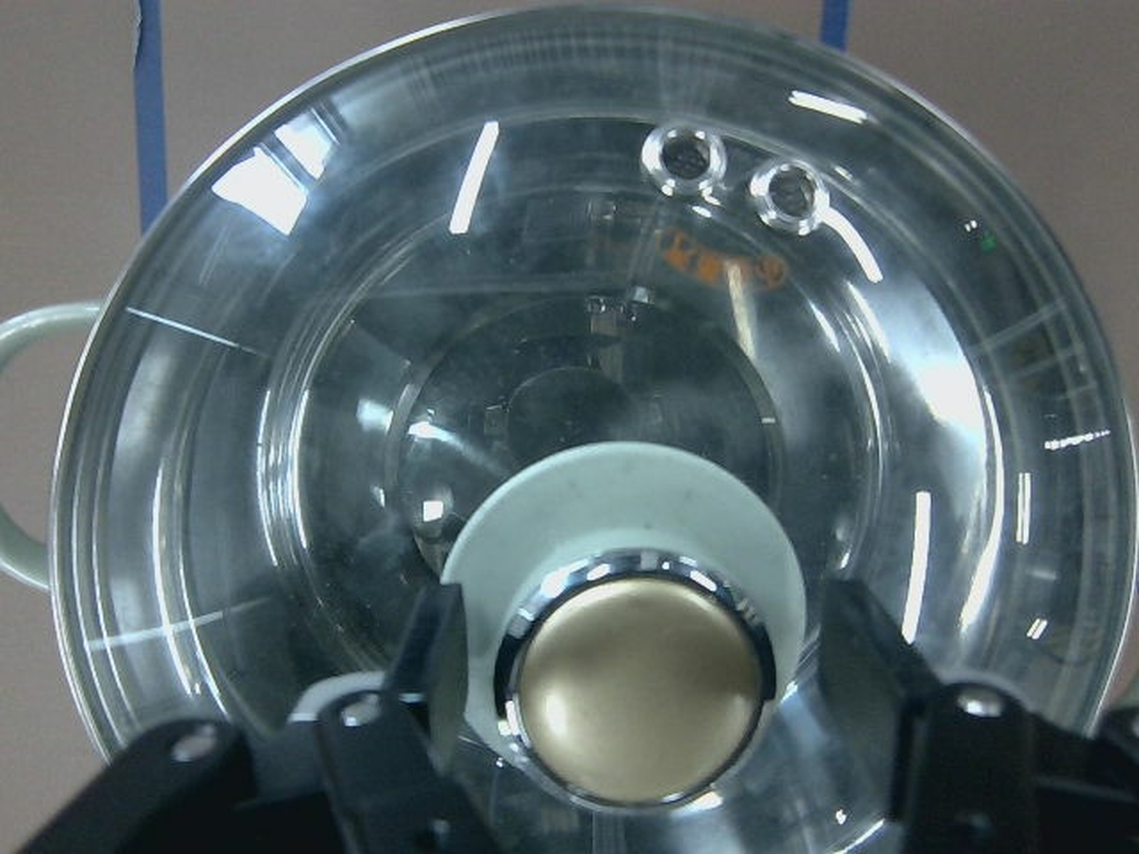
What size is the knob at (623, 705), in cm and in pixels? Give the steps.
Physical size ≈ 3.7 cm
Opposite edges: (561, 779), (714, 598)
Size in pixels = √((714 - 561)² + (779 - 598)²) = 237 px
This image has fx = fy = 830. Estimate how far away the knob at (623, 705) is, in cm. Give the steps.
Depth = focal length · physical size / size in pixels = 830 · 3.7 / 237 = 13.0 cm
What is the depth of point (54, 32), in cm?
28.6
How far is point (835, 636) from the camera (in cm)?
13.5
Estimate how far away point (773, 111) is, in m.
0.175
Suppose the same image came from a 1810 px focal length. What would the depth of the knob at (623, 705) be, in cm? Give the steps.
Depth = focal length · physical size / size in pixels = 1810 · 3.7 / 237 = 28.3 cm
